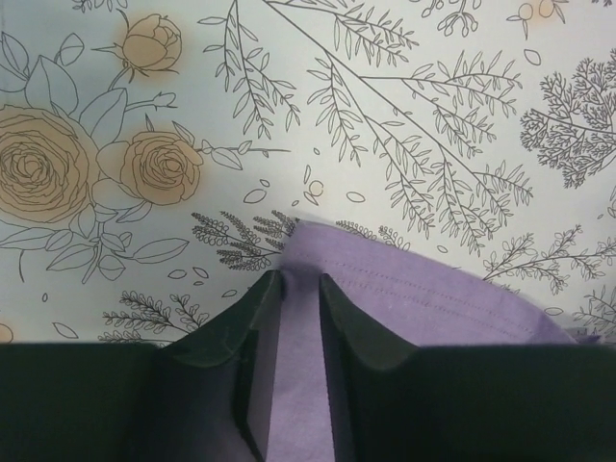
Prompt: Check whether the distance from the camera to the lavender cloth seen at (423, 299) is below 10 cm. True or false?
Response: False

